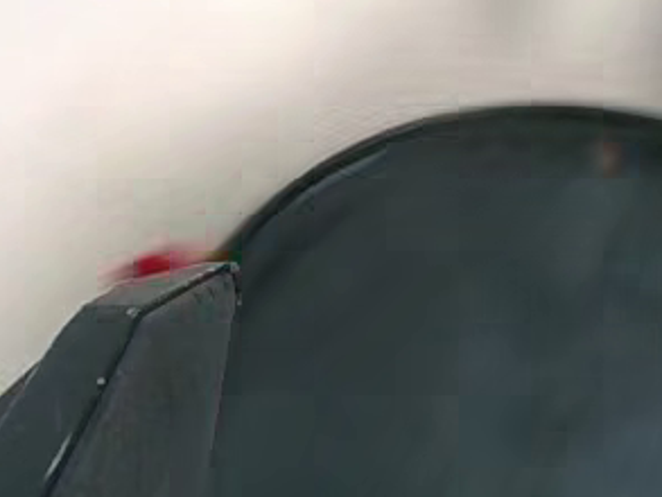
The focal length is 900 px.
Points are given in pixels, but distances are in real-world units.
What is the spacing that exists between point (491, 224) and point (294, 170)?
0.056 metres

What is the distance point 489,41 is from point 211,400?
0.624 feet

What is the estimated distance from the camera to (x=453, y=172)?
0.713 ft

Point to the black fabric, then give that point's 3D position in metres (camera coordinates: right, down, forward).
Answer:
(572,353), at (0.053, 0.023, 0.193)

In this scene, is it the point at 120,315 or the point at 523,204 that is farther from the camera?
the point at 523,204

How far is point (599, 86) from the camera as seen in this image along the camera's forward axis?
0.813ft

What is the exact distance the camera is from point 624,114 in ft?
0.739

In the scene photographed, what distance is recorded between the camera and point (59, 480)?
0.065 metres

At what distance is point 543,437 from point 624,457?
1.7 centimetres

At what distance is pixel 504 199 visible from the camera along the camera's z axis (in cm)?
21.2

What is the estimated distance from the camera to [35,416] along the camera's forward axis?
0.070m

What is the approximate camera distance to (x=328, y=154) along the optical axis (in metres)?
0.238

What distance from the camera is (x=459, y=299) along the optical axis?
20.1 centimetres

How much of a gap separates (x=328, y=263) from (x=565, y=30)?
11.2 centimetres

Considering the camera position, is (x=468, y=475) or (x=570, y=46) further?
(x=570, y=46)

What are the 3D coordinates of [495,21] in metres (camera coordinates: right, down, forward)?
(0.050, -0.069, 0.265)

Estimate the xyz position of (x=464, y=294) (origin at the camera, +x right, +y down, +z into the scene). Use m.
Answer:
(0.031, 0.010, 0.202)

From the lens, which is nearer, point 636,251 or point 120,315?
point 120,315
